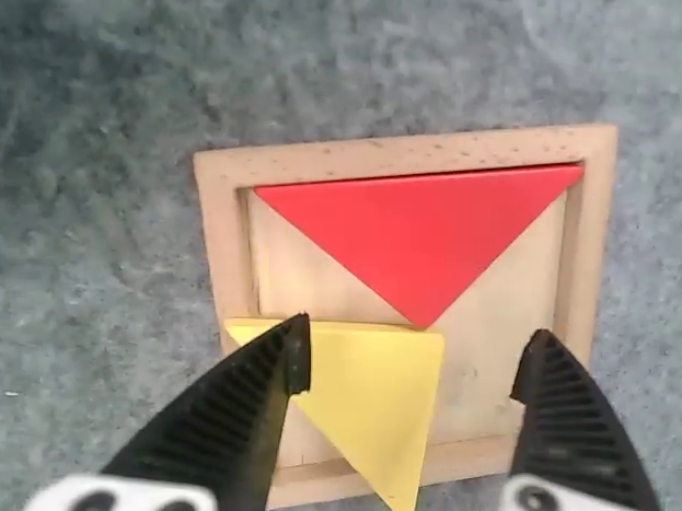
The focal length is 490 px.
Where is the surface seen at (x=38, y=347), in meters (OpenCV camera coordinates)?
(-0.089, 0.027, 0.148)

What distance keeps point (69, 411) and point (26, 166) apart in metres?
0.076

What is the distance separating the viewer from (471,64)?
14.4 cm

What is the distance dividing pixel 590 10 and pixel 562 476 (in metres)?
0.132

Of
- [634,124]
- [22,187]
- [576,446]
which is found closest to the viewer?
[576,446]

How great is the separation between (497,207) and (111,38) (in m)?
0.115

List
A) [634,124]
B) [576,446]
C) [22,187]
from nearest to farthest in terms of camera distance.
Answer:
1. [576,446]
2. [22,187]
3. [634,124]

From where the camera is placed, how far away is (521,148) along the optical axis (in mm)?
143

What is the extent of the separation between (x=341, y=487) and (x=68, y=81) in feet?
0.493

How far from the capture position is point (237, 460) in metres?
0.084

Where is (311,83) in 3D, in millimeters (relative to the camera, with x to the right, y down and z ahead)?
(-8, -48, 138)

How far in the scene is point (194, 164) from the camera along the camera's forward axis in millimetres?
135

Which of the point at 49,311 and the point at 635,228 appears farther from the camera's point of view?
the point at 635,228

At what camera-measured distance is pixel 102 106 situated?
5.19 inches

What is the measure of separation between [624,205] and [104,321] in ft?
0.562

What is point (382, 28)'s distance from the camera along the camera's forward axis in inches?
5.40

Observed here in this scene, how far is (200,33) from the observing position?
5.14 inches

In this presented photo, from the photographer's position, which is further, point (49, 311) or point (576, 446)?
point (49, 311)

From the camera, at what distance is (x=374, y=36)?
13.7 centimetres

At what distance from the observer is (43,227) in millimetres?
139

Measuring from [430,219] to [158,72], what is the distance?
0.085 m

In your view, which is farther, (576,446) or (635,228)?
(635,228)

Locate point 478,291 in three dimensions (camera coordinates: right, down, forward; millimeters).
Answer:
(46, 12, 165)
